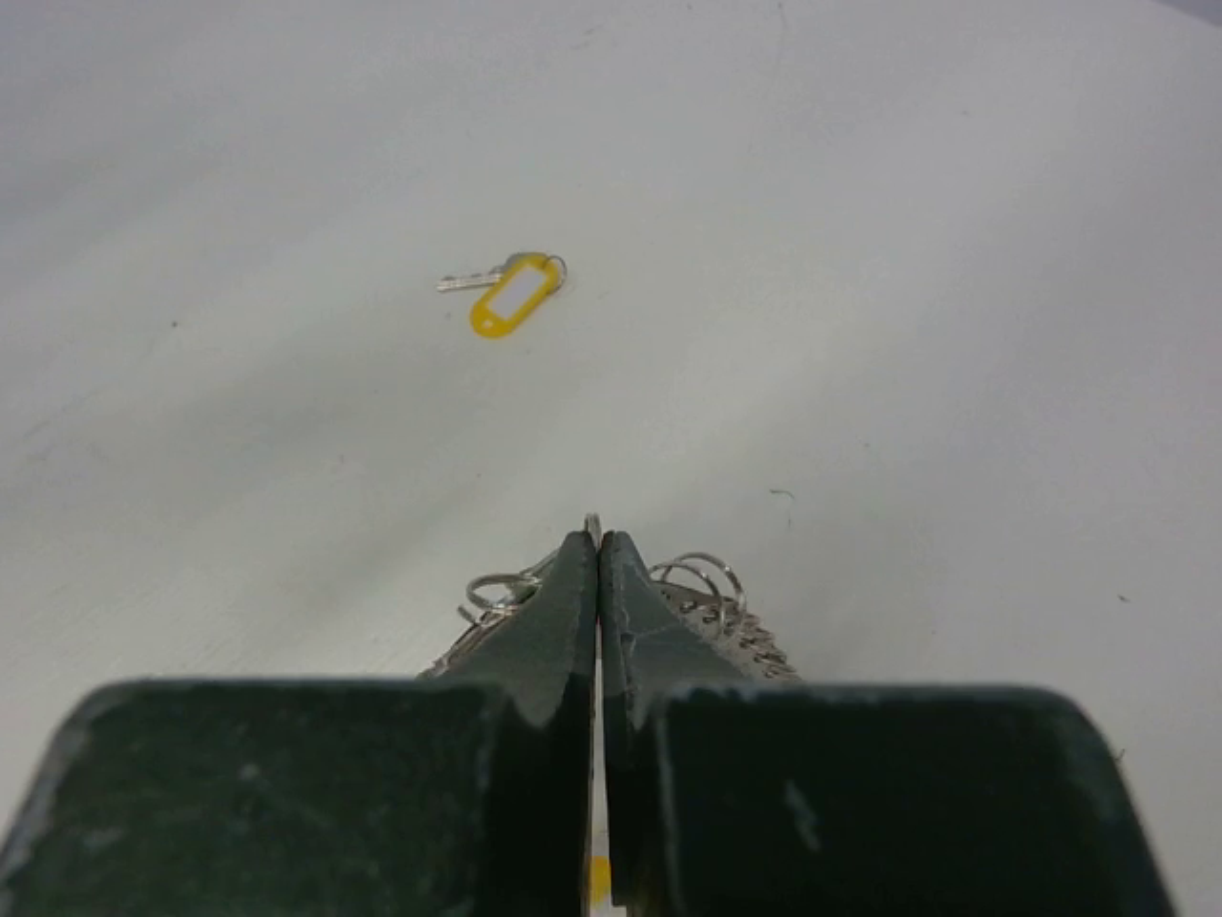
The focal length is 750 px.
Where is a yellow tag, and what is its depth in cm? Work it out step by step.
Pixel: (531, 277)
Endpoints: (477, 332), (552, 258)
Size in pixels = √((552 - 477)² + (332 - 258)²) = 105 px
Actual size ≈ 4.9 cm
Depth = focal length × actual size / size in pixels = 750 × 4.9 / 105 = 35.0 cm
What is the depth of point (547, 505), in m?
0.290
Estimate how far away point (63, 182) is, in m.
0.387
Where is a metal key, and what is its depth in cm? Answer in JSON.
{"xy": [489, 277], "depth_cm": 34.3}
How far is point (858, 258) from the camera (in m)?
0.343
